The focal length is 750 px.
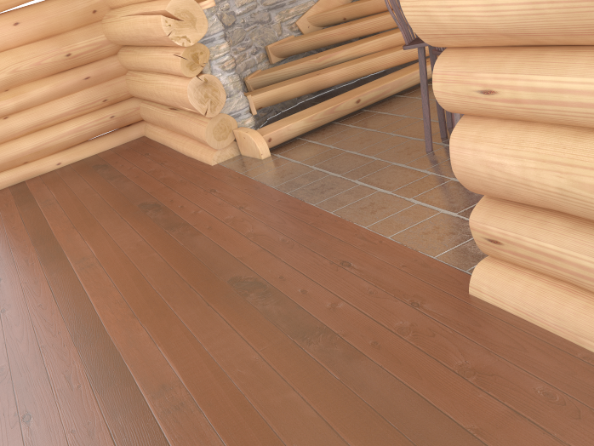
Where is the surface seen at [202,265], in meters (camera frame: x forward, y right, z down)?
(5.20, -0.64, 0.30)

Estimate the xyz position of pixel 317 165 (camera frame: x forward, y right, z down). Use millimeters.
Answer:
(6627, 184, -500)

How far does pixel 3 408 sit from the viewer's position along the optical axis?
13.5ft

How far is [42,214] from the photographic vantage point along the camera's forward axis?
8.01 meters

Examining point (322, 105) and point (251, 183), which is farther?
point (322, 105)

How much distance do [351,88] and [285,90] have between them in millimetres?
1528

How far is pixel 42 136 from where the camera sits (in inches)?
393

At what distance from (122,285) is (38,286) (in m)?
0.93

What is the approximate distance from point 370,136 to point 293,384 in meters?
3.93

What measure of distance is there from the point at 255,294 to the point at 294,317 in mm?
501

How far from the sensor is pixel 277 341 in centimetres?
386

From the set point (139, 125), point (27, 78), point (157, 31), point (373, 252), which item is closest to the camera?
point (373, 252)

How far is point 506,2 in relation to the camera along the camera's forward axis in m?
2.71

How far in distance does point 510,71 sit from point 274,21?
6478mm

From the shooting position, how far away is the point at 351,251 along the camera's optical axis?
4.65m

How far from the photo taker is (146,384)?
3.87 meters

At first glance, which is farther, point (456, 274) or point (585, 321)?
point (456, 274)

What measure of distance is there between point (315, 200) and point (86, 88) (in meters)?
5.47

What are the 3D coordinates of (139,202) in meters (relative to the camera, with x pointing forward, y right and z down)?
(7.25, -1.48, -0.19)

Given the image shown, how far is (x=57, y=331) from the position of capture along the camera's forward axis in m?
4.90

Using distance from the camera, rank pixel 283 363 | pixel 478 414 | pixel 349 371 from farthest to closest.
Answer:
pixel 283 363, pixel 349 371, pixel 478 414

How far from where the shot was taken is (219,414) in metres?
3.39
